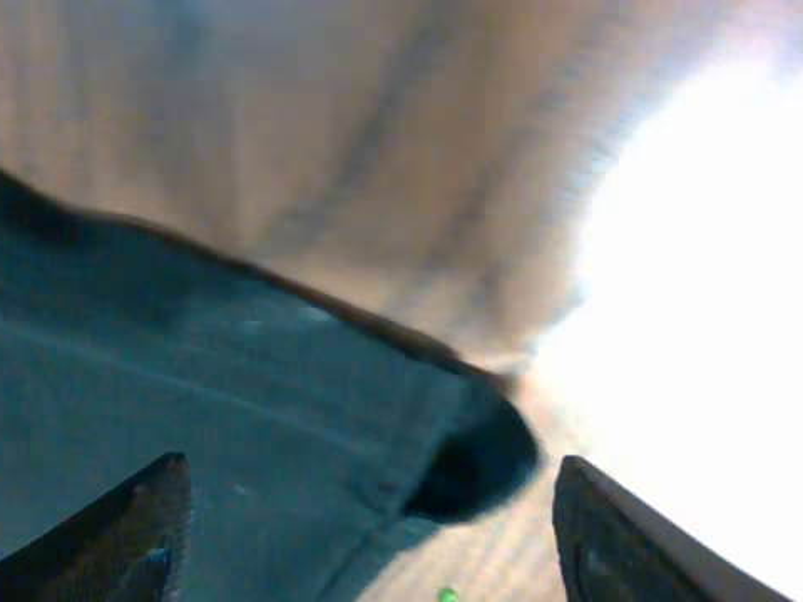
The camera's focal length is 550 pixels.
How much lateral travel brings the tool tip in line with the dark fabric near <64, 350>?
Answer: left: 3.4 in
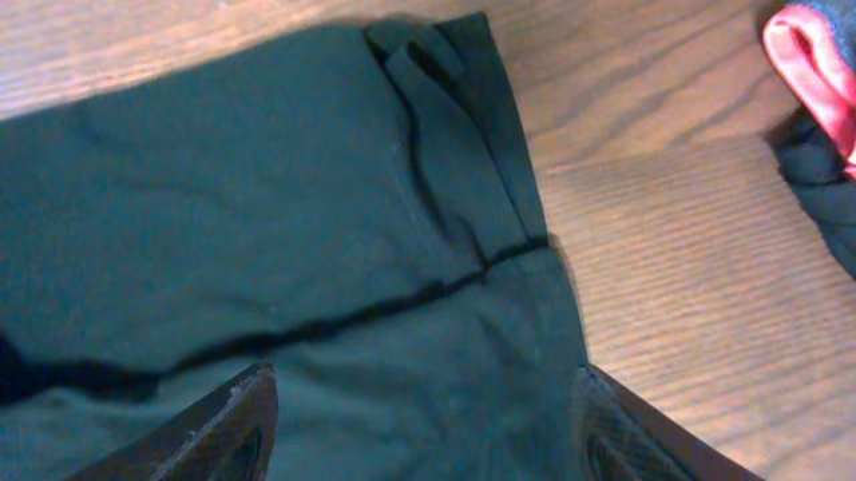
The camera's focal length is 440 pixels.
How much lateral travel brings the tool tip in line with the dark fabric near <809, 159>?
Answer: right: 7.0 in
